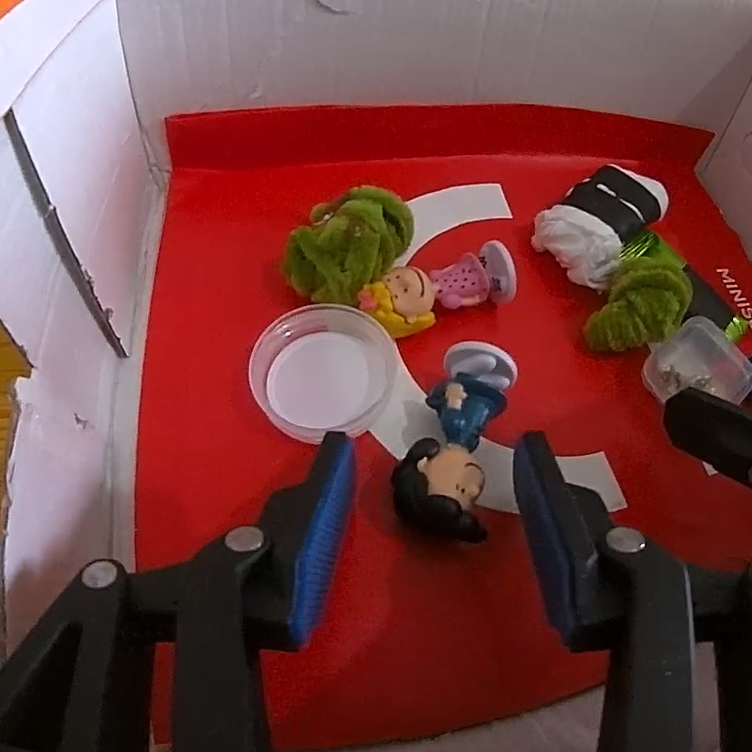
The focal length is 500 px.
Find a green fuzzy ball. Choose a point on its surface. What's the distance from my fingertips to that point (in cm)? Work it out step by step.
Where the fingertips would meet: pixel (433, 448), depth ≈ 13.1 cm
Green fuzzy ball: pixel (352, 239), depth ≈ 13.9 cm
Ahead = object depth - fingertip depth = 13.9 - 13.1 = 0.8 cm
Right of the fingertips ≈ -2.3 cm
Down from the fingertips ≈ -5.7 cm
Total distance = √(ahead² + right² + down²) = √(0.8² + (-2.3)² + (-5.7)²) = 6.2 cm
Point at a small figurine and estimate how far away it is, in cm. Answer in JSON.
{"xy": [402, 298], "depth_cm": 14.3}
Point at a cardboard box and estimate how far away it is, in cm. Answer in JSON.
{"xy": [43, 102], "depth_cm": 8.2}
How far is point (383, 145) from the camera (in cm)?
19.5
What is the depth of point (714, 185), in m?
0.23
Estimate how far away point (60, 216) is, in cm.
9.6
